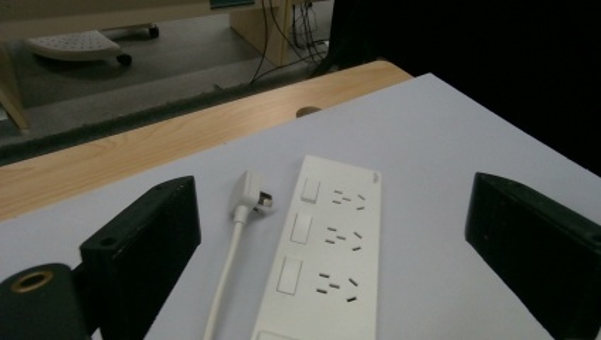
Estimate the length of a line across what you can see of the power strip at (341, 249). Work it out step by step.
Physical size ~ 8.5 cm
Edges: (279, 247), (378, 251)
Size in pixels = sqrt((378 - 279)**2 + (251 - 247)**2) = 99 px
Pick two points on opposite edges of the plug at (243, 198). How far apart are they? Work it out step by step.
Physical size ~ 3.5 cm
Edges: (228, 208), (260, 188)
Size in pixels = sqrt((260 - 228)**2 + (208 - 188)**2) = 38 px
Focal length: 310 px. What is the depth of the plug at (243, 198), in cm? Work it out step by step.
Depth = focal length * physical size / size in pixels = 310 * 3.5 / 38 = 28.6 cm
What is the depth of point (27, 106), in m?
1.278
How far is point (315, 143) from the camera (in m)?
0.382
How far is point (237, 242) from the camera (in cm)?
25.6
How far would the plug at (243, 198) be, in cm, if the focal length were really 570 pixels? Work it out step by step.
Depth = focal length * physical size / size in pixels = 570 * 3.5 / 38 = 52.5 cm
